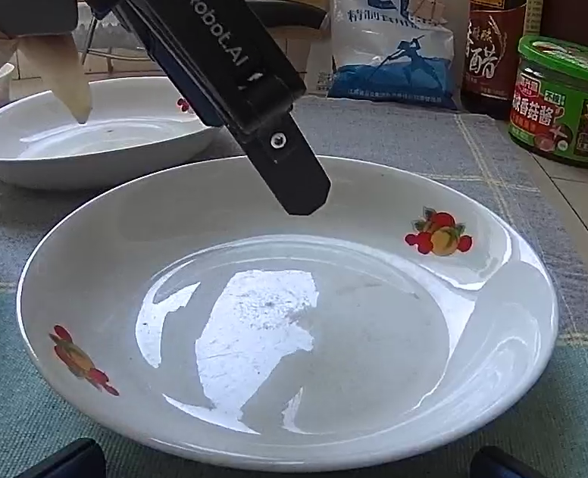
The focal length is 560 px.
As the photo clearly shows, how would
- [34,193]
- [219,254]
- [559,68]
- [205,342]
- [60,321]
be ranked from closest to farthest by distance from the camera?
[60,321] → [205,342] → [219,254] → [34,193] → [559,68]

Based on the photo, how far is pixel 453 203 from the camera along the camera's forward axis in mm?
236

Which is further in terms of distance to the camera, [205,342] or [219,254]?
[219,254]

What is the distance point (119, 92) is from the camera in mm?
416

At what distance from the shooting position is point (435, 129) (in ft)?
1.420

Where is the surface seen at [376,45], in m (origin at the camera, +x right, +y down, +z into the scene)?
(0.073, -0.174, 0.481)

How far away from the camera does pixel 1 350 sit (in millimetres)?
188

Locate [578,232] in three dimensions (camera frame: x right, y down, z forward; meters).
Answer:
(0.161, -0.008, 0.292)

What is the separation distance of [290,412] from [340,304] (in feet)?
0.188

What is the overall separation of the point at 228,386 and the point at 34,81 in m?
0.580

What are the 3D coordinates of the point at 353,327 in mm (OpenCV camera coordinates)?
(21, 31, 199)

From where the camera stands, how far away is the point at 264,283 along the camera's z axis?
222 millimetres

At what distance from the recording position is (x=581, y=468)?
0.145 m

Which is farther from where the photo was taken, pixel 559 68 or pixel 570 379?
pixel 559 68

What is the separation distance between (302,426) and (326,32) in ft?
1.435

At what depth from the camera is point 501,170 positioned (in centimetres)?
36.0

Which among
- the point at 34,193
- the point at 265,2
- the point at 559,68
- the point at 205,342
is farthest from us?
the point at 265,2

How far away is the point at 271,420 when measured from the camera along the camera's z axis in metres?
0.160

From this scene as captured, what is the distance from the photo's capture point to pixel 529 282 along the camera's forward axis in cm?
18.5

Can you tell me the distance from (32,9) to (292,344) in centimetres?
14.6

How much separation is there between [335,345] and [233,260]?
67mm

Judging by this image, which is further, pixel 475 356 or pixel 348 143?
pixel 348 143

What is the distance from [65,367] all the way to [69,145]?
26.0 centimetres
